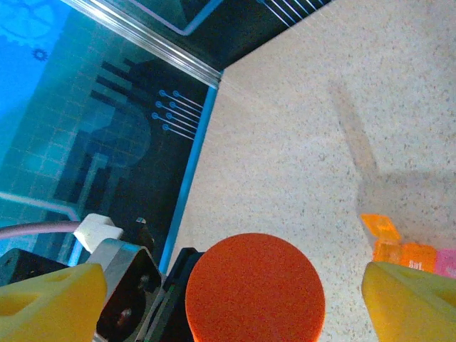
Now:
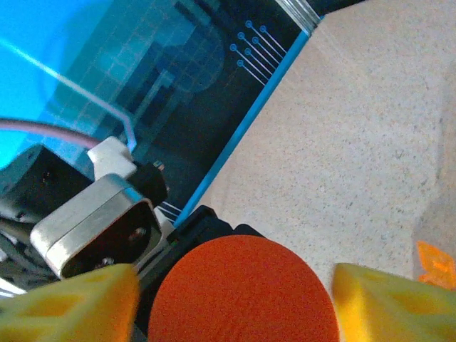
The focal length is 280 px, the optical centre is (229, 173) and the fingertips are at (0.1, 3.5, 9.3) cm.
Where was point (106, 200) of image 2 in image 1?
[112, 258]
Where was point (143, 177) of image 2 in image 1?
[131, 234]
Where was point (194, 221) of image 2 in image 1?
[181, 264]
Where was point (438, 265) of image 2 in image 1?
[381, 227]
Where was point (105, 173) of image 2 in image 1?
[100, 241]
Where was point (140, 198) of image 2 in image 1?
[137, 248]
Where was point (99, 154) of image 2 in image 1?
[85, 231]
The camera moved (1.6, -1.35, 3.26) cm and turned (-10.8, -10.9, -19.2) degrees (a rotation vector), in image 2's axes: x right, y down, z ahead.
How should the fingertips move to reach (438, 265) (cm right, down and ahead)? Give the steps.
Match in image 1: (381, 227)
Lens distortion: small
With the camera's turn undone = (381, 227) rotated by (10.8, 10.9, 19.2) degrees = (429, 238)
Parallax in y = 238 − 265 = -27 px
Pixels from centre = 238 − 173 = 65 px
Depth = (focal length × move down − pixels from centre × move ahead) ÷ parallax = (280 × (-1.35) − 65 × 3.26) ÷ (-27) = (-378 − 211.9) ÷ (-27) = -589.9 ÷ (-27) = 21.8 cm
Right of the camera ≈ 16.5 cm
Down from the camera ≈ 7.3 cm
Offset = (right, down, depth) − fingertips = (16.5, 7.3, 21.8) − (0.1, 3.5, 9.3) = (16.4, 3.8, 12.5) cm
Between the fingers? no
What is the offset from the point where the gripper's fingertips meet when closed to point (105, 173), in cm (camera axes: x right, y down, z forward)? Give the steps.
Match in image 1: (100, 241)
Lens distortion: small
With the camera's turn undone = (100, 241) rotated by (10.8, 10.9, 19.2) degrees = (155, 151)
Parallax in x = 155 − 105 = 50 px
Pixels from centre = 155 − 229 = -74 px
Depth = (focal length × move right − pixels from centre × move ahead) ÷ parallax = (280 × 1.6 − (-74) × 3.26) ÷ 50 = (448 − (-241.24)) ÷ 50 = 689.24 ÷ 50 = 13.8 cm
Right of the camera = (x − centre x) × depth ÷ focal length = (105 − 229) × 13.8 ÷ 280 = -6.1 cm
Down from the camera = (y − centre y) × depth ÷ focal length = (173 − 173) × 13.8 ÷ 280 = 0.0 cm
Offset = (right, down, depth) − fingertips = (-6.1, 0.0, 13.8) − (0.1, 3.5, 9.3) = (-6.2, -3.5, 4.5) cm
Between the fingers? no
